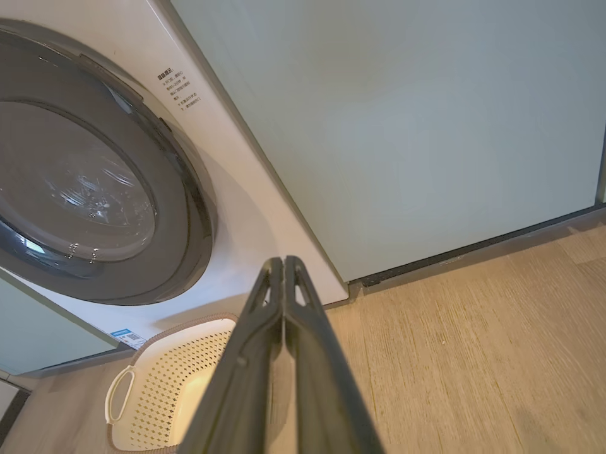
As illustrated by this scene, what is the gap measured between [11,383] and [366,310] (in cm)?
129.7

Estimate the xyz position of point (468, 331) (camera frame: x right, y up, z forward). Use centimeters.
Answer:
(27.7, -17.6, 53.1)

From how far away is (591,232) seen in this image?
0.56 m

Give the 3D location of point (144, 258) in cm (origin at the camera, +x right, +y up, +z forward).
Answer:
(-28.0, -5.6, 52.9)

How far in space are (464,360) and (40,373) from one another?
4.733ft

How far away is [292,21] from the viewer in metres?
0.32

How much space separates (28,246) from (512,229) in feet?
2.79

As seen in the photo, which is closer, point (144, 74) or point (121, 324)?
point (144, 74)

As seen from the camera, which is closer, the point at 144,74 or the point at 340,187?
the point at 144,74

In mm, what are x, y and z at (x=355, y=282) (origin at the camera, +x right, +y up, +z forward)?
(107, -115, 650)

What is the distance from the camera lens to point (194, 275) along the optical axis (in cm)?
51.9

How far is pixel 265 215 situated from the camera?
1.588 feet

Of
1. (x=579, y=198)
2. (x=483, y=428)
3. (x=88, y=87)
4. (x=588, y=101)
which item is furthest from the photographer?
(x=579, y=198)

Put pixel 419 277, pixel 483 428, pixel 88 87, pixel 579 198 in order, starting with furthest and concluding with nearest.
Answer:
pixel 419 277 > pixel 579 198 > pixel 483 428 > pixel 88 87

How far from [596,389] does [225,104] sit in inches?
23.88

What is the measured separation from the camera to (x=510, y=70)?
358 millimetres

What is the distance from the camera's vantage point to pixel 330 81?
356mm

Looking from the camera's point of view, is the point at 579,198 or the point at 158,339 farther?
the point at 158,339

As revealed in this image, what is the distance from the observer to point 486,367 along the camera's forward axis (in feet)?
1.58

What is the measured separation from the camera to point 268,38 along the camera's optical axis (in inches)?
12.73

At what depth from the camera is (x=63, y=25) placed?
298mm

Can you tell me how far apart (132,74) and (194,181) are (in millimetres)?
141

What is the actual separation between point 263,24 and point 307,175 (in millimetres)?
192
